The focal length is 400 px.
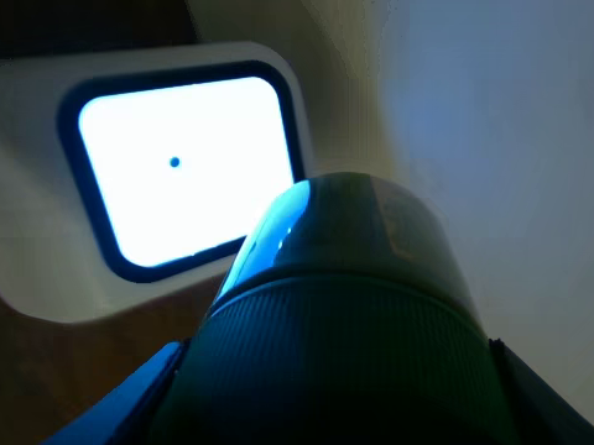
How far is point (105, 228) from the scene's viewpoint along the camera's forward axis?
0.142 metres

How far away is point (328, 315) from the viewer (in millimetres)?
71

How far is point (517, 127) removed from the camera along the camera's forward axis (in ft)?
0.485

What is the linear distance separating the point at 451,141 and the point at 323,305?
0.123 m

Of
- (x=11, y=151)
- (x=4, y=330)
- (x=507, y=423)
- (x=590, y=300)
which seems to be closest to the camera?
(x=507, y=423)

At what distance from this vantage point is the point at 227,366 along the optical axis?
0.069m

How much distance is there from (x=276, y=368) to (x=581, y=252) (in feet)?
0.480

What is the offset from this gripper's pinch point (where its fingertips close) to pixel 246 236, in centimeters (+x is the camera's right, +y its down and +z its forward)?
(-2.8, -2.8, 8.0)

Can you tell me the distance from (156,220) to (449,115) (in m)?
0.124

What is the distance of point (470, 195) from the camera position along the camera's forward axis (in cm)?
17.2

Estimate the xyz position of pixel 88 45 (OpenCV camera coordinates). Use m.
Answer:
(-0.098, -0.084, 0.196)

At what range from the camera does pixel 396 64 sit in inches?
6.60

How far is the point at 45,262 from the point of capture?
141 mm

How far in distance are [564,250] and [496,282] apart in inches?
1.36

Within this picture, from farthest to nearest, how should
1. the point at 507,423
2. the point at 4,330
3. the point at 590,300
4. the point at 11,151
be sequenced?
1. the point at 4,330
2. the point at 590,300
3. the point at 11,151
4. the point at 507,423

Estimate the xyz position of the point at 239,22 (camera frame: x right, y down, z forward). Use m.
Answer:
(-0.030, -0.105, 0.212)

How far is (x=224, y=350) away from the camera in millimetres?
72

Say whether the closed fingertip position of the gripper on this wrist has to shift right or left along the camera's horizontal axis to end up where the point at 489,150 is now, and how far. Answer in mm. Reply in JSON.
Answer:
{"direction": "right", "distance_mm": 72}

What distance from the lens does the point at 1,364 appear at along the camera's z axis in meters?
0.181

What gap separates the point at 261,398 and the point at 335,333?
0.052 feet

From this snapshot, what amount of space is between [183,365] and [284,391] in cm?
2.5

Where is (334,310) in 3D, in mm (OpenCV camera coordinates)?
(7, 16, 72)

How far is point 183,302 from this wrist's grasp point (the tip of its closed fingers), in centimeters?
16.8

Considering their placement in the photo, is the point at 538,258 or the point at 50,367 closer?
the point at 538,258

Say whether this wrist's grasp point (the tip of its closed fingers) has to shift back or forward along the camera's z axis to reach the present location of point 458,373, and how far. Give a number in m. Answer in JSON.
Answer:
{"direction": "back", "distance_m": 0.028}

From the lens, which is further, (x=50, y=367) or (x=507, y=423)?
(x=50, y=367)

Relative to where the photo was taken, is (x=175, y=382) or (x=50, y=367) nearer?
(x=175, y=382)
